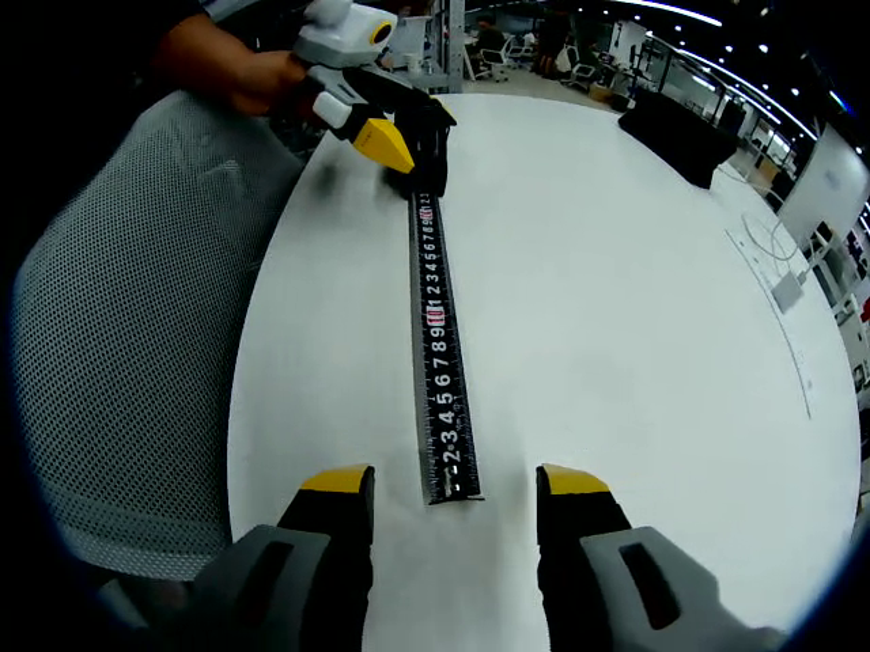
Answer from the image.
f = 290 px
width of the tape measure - 24 mm
